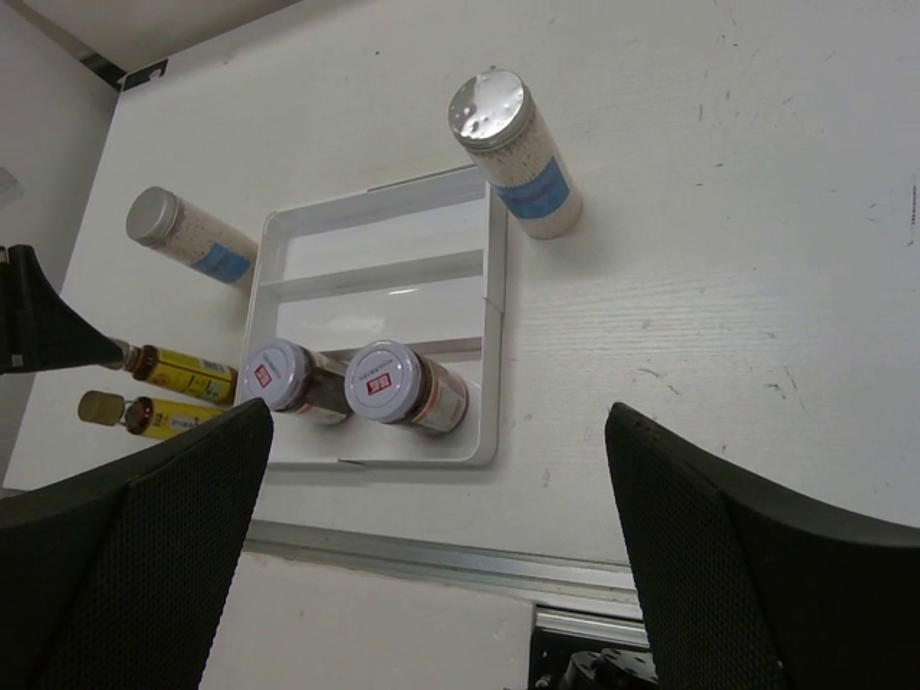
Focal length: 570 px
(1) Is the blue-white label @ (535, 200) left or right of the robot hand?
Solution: right
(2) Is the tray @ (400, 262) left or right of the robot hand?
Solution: left
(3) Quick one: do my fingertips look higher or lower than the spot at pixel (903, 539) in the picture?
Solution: Higher.
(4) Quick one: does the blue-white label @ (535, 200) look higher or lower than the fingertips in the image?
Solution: Higher.
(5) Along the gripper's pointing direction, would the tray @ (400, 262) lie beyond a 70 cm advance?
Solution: No.
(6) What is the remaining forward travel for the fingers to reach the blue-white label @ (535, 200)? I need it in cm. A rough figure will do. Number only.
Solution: 29
